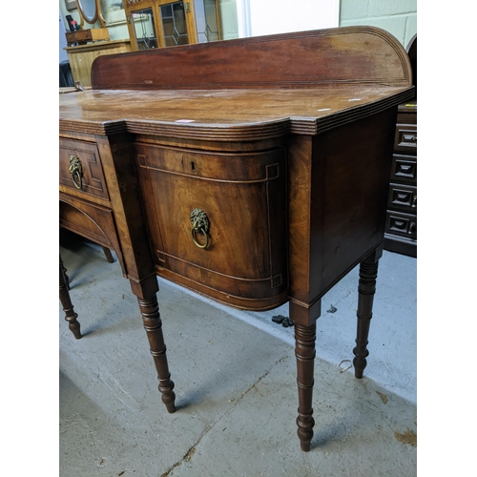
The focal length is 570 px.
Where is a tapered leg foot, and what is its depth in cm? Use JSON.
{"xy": [304, 382], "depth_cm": 177.9}
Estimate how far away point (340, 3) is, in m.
2.73
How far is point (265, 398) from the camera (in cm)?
219.4
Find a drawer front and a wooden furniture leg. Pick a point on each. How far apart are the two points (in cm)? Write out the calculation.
Drawer front: pixel (226, 213), depth ≈ 149.5 cm
Wooden furniture leg: pixel (364, 309), depth ≈ 206.2 cm
Gap across the image ≈ 58.3 cm
Depth gap = 206.2 − 149.5 = 56.7 cm
Straight-line distance = √(gap across the image² + depth gap²) = √(58.3² + 56.7²) = 81.3 cm
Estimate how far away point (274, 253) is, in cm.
152.4
